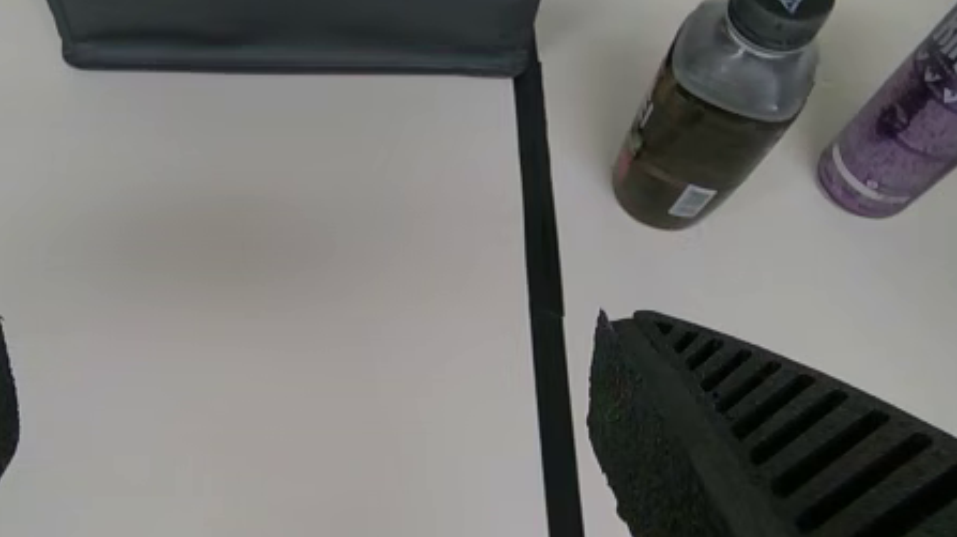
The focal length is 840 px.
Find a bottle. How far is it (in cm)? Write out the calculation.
Position in the image: (735, 80)
Edge pixels: (665, 63), (788, 123)
Apparent size = √((788 − 665)² + (123 − 63)²) = 137 px
Real size ≈ 6.3 cm
Distance from the camera = focal length × real size ÷ apparent size = 840 × 6.3 ÷ 137 = 38.6 cm
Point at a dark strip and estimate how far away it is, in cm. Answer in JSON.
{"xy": [536, 165], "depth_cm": 51.6}
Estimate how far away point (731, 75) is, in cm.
38.2
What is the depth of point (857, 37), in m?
0.568
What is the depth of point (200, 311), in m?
0.470
